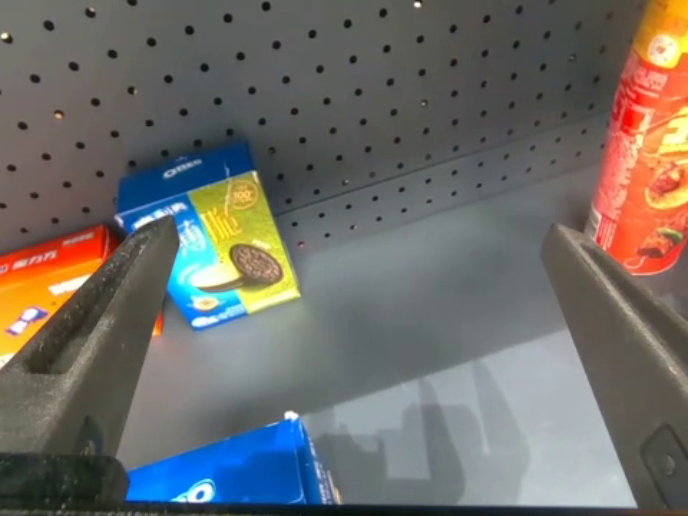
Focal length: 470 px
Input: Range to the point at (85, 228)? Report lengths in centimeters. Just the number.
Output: 35.8
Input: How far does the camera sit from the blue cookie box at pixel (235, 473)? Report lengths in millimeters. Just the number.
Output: 165
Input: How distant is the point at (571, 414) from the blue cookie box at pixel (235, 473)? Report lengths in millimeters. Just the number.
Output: 237
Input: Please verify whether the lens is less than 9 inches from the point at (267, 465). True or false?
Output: True.
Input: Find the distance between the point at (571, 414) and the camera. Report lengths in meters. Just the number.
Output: 0.309
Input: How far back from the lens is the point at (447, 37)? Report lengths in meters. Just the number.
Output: 0.343
